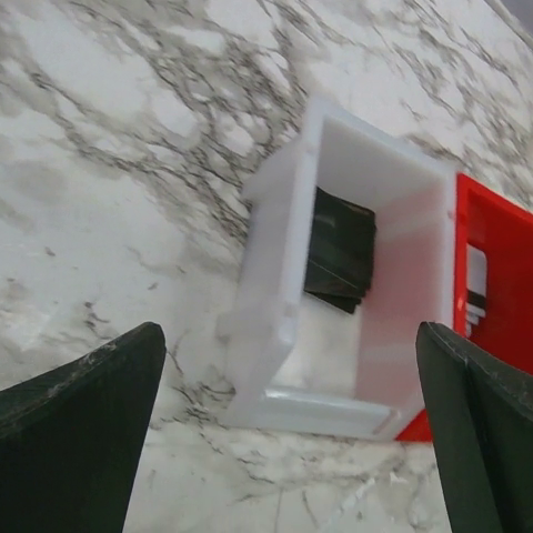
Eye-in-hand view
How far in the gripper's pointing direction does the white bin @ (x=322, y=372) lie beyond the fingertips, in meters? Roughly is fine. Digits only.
0.08

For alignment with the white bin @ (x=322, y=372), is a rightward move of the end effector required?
yes

